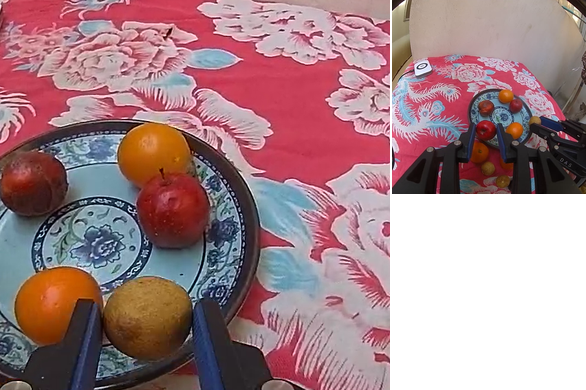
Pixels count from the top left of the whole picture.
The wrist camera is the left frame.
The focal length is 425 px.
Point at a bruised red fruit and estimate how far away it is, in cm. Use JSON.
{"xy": [34, 182], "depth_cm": 19.0}
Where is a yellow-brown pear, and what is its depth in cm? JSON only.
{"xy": [147, 316], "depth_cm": 11.6}
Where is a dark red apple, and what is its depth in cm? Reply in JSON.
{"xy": [173, 210], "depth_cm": 17.1}
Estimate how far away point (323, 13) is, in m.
0.346
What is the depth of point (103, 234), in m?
0.197
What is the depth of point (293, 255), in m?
0.181
